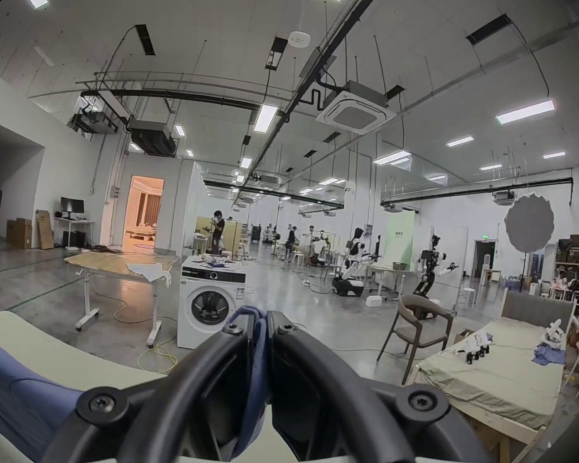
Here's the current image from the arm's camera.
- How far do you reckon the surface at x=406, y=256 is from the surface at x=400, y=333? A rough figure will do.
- 339 centimeters
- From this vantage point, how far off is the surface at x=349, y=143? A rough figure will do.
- 641 centimeters
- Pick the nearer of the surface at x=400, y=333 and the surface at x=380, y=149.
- the surface at x=400, y=333
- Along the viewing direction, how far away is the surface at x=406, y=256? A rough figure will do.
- 482 centimeters
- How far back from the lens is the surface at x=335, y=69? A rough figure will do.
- 430 centimeters
